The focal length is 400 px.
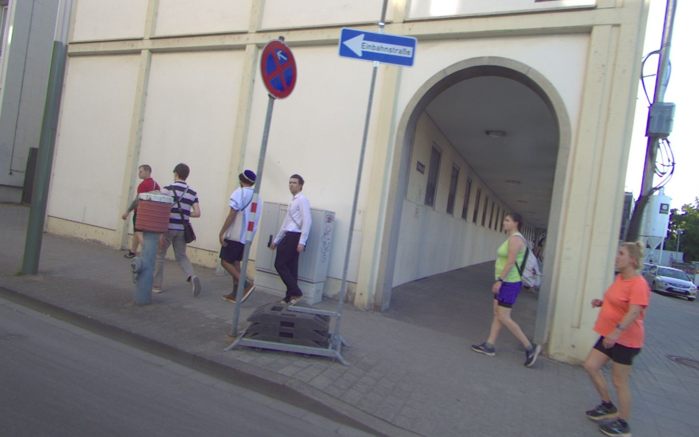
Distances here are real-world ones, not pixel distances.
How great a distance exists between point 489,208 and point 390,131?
636 inches

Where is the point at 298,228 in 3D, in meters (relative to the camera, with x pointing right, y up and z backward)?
(-0.72, -0.14, -5.67)

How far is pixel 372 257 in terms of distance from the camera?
6076mm

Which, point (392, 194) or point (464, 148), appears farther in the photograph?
point (464, 148)

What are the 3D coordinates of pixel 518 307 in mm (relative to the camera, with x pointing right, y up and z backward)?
(2013, -1017, -4664)

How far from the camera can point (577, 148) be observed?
4.98 metres

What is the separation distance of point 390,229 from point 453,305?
7.90 feet

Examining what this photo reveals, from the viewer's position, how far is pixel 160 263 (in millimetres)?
5661

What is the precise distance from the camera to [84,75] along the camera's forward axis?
30.8ft

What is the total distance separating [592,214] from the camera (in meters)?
4.90

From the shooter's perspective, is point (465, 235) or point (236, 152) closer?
point (236, 152)

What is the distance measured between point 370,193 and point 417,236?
3667mm

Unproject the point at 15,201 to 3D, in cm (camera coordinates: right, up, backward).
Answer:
(-1230, 58, -1498)

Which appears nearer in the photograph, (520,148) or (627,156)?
(627,156)

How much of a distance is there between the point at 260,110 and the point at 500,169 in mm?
10094

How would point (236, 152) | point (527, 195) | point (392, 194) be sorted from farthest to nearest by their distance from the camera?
point (527, 195), point (236, 152), point (392, 194)

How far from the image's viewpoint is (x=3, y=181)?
1472cm

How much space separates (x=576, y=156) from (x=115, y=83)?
9.19 meters

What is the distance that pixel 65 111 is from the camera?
9429 millimetres

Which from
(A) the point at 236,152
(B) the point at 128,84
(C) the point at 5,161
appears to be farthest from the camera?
(C) the point at 5,161

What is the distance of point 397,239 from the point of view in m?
6.32

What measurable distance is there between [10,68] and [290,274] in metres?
15.5

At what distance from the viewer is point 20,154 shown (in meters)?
14.9
